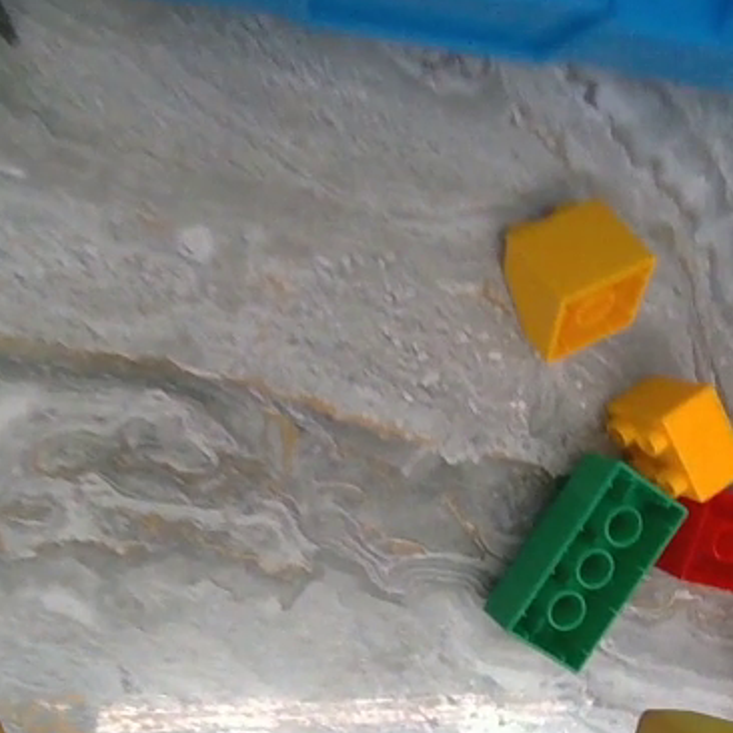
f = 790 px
Which side should I shove the yellow brick at (579, 271) from, left or right, so it slides out of the frame across the closer side edge?
Left.
Suppose a camera move to centre the green brick at (579, 567) is too small. Which side of centre will the green brick at (579, 567) still be on, left or right?
Right.
